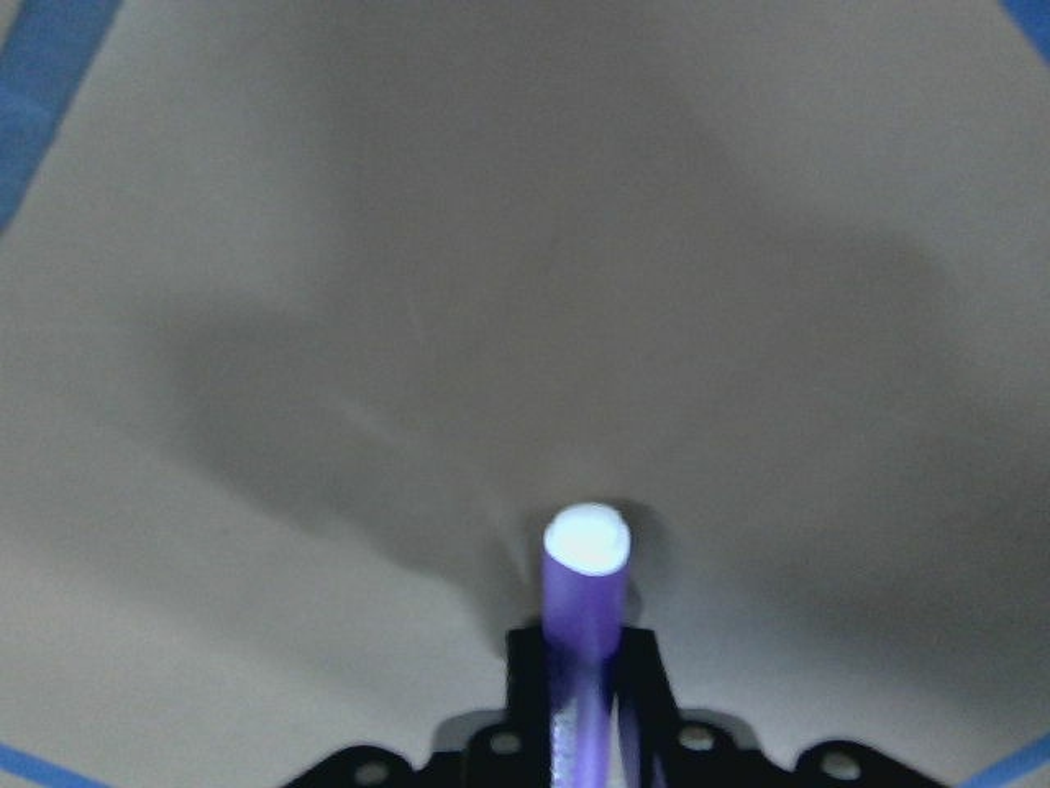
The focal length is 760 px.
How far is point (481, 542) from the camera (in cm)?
14.4
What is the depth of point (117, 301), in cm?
11.8
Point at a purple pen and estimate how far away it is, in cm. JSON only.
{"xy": [588, 537], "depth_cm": 13.6}
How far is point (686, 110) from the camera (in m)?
0.105
